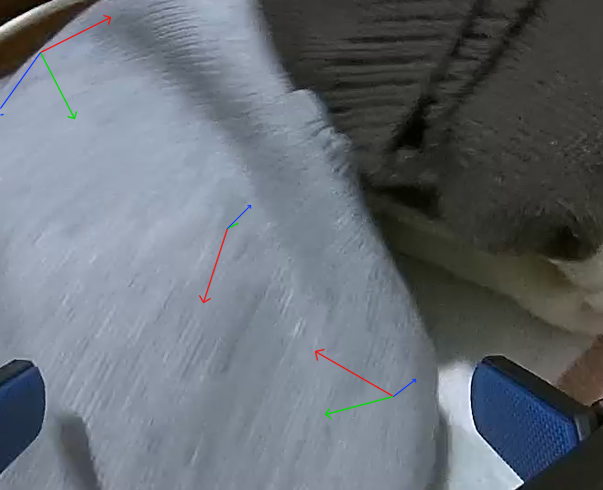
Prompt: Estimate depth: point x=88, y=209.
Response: roughly 21 centimetres

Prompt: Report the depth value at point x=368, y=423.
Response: roughly 19 centimetres

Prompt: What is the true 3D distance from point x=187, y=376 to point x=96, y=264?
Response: roughly 4 centimetres

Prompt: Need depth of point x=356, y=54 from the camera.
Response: roughly 21 centimetres

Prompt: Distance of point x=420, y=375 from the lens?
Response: roughly 21 centimetres

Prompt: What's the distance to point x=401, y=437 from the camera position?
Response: roughly 19 centimetres

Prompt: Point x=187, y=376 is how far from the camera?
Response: roughly 18 centimetres

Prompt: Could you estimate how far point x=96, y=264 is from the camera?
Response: roughly 20 centimetres

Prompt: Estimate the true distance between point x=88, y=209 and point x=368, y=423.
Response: roughly 11 centimetres

